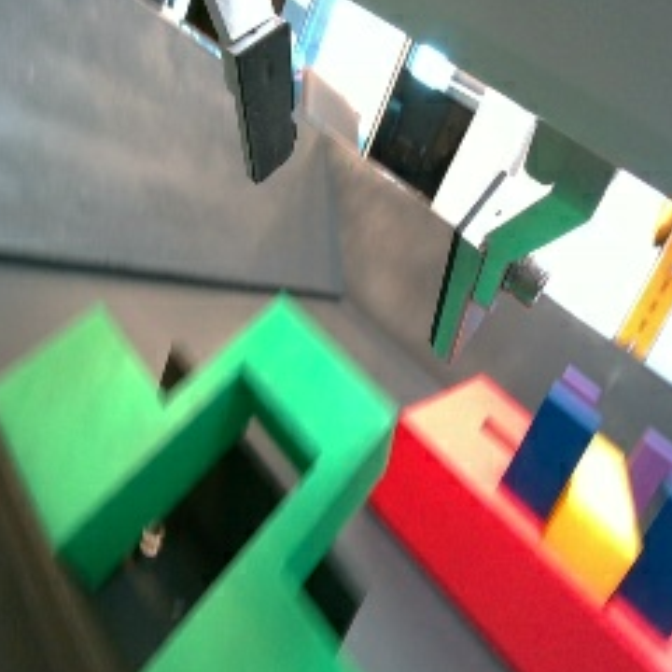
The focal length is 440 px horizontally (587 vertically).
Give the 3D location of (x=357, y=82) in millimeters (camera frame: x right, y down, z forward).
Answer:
(158, -1437, 3270)

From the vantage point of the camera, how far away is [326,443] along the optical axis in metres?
0.146

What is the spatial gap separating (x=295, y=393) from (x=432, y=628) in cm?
14.9

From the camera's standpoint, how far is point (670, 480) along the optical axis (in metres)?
0.250

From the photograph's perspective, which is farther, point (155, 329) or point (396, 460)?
point (155, 329)

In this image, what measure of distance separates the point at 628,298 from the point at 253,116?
56.0cm

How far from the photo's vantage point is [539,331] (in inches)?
20.59

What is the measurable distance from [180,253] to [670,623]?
38.8 cm

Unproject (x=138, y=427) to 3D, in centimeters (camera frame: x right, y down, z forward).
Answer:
(-6.7, 2.3, 14.7)

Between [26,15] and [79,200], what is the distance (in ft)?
0.343

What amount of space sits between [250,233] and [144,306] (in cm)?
17.4

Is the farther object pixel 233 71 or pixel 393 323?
pixel 393 323

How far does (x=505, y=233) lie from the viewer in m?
0.095

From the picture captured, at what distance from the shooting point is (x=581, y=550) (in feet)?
0.784

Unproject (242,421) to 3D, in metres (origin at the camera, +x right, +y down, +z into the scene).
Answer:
(-0.038, 0.026, 0.176)

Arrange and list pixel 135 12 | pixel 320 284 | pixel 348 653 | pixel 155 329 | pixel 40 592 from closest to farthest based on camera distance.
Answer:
pixel 40 592 → pixel 348 653 → pixel 155 329 → pixel 135 12 → pixel 320 284

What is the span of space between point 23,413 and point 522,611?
0.248m

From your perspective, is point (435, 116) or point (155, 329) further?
point (435, 116)

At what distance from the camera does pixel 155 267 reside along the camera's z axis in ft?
1.182

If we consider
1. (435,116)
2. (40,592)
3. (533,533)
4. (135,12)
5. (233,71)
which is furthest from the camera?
(435,116)

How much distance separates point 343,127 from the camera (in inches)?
76.20

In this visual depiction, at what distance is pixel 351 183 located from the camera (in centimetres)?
65.1

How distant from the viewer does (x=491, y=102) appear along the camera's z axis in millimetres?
650
